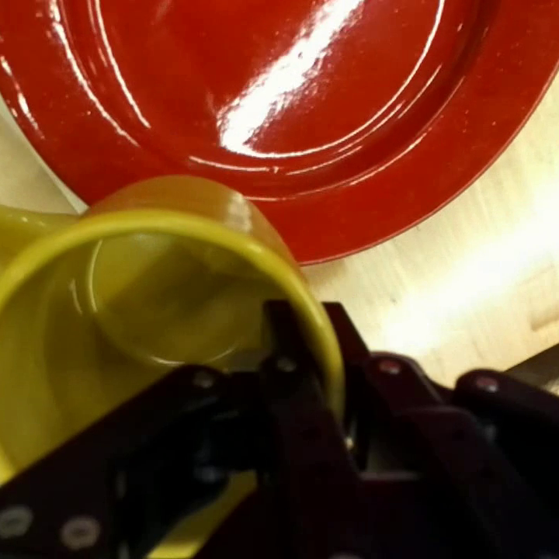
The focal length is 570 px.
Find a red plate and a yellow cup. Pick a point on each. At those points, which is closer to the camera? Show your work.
Red plate: at (343, 105), depth: about 28.1 cm
Yellow cup: at (105, 296), depth: about 21.0 cm
Depths: 21.0 < 28.1
Closer: yellow cup
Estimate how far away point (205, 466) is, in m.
0.12
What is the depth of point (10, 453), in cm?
14.5
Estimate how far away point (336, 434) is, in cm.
9.6
